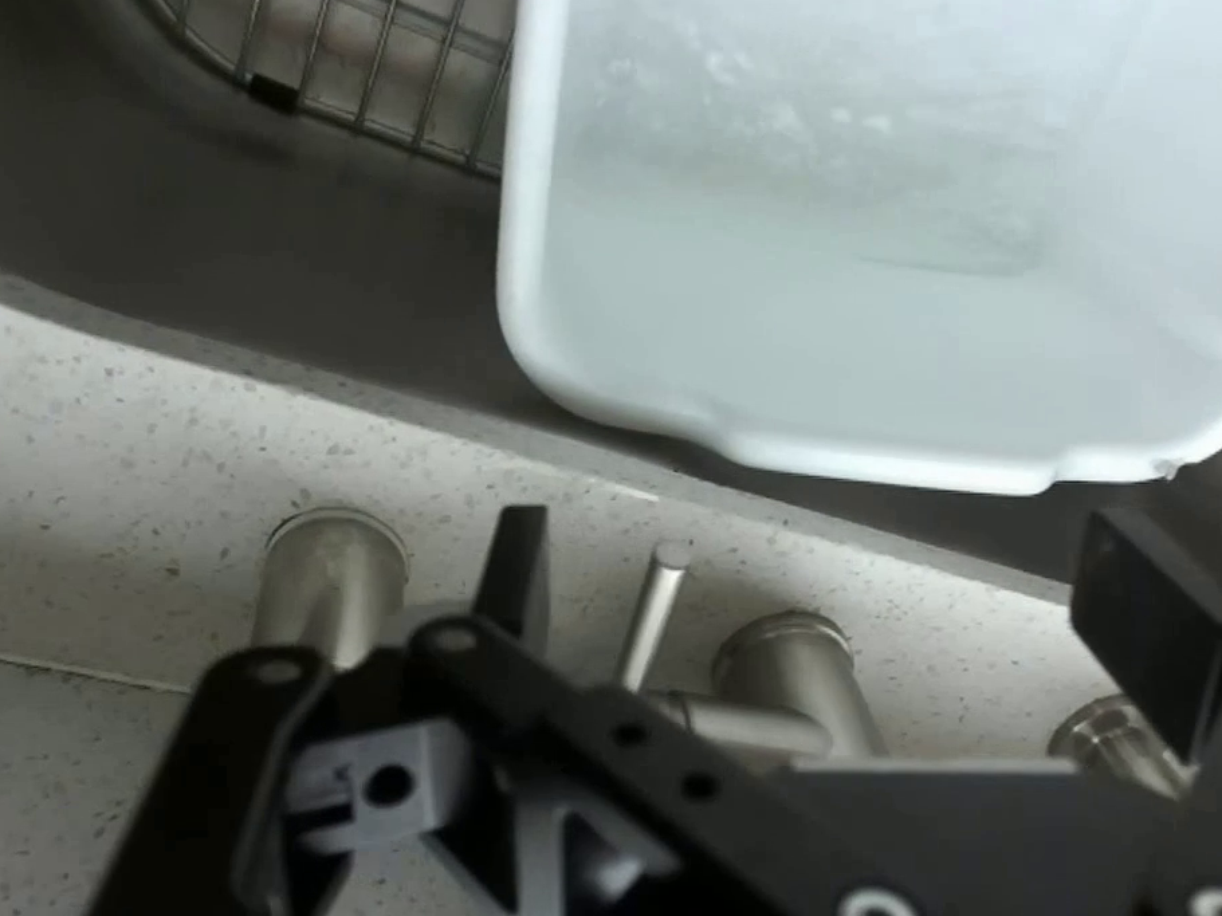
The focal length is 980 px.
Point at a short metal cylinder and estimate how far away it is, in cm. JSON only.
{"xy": [785, 659], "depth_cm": 34.6}
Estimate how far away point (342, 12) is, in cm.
44.8
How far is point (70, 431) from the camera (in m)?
0.284
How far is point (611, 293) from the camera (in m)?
0.382
